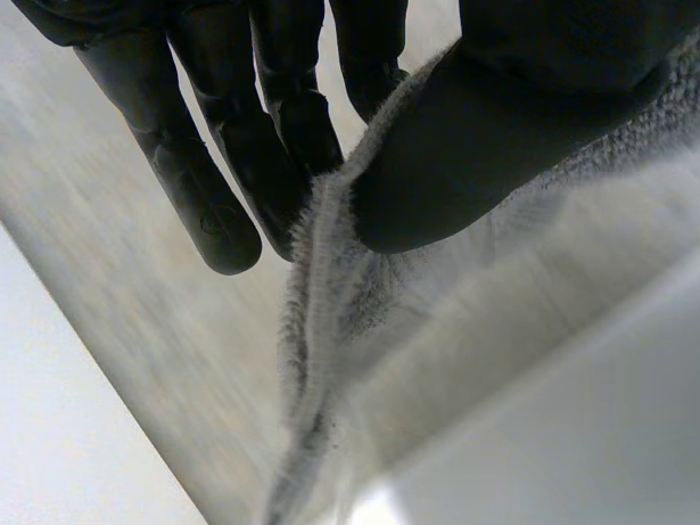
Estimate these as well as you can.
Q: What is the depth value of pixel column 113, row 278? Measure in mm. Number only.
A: 618
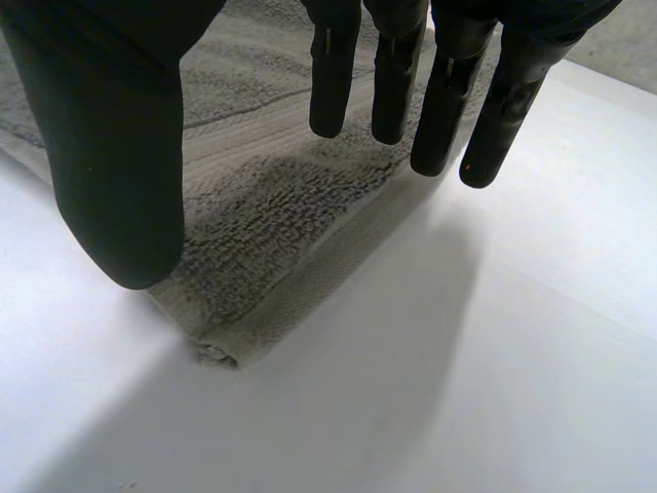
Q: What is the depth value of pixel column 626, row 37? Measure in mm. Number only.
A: 531
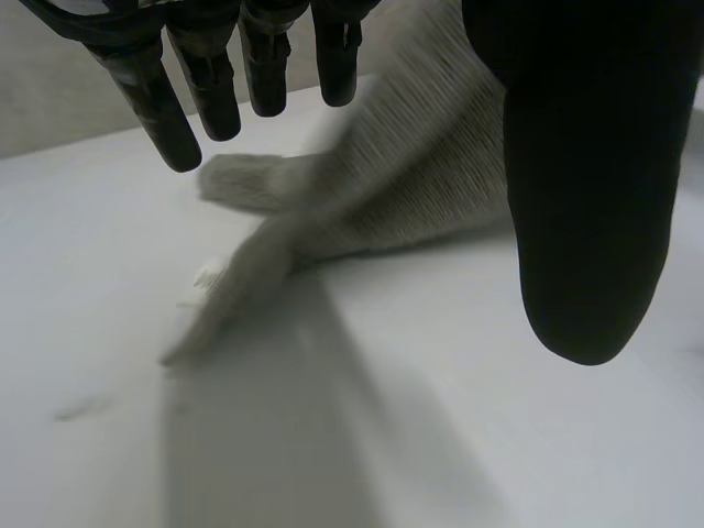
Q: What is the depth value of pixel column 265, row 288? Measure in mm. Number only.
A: 429
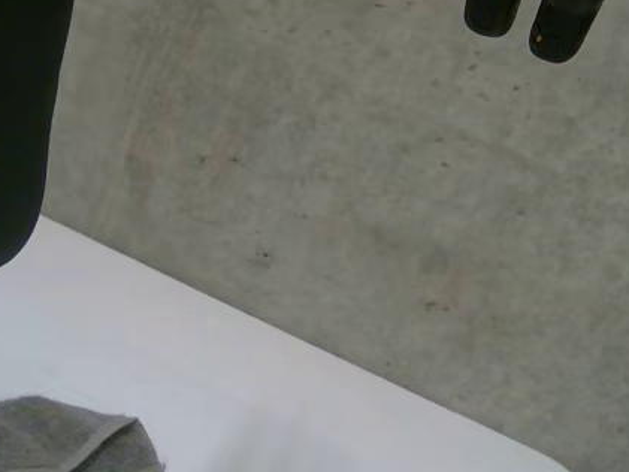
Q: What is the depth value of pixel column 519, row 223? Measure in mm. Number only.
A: 654
